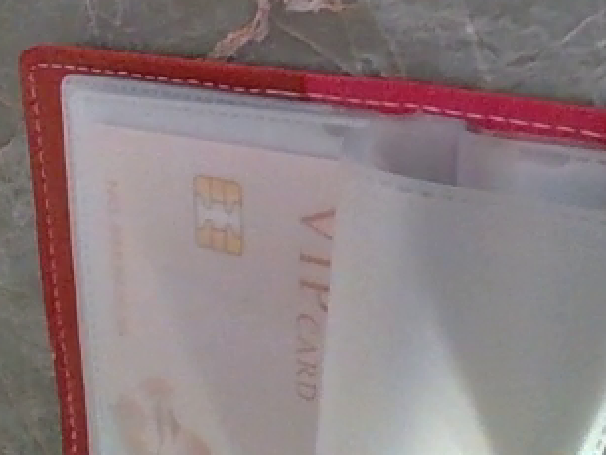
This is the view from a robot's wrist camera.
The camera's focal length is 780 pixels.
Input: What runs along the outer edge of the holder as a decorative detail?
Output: A line of pale stitching
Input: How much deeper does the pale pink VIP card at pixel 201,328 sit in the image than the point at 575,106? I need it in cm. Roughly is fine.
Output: 4
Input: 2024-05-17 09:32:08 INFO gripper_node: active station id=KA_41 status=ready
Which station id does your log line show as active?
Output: The active station id is KA_41.
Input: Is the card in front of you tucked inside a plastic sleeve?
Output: Yes, it's inside one.
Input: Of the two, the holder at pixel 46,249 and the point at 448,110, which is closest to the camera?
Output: point at 448,110
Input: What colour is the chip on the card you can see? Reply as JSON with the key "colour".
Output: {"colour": "gold"}
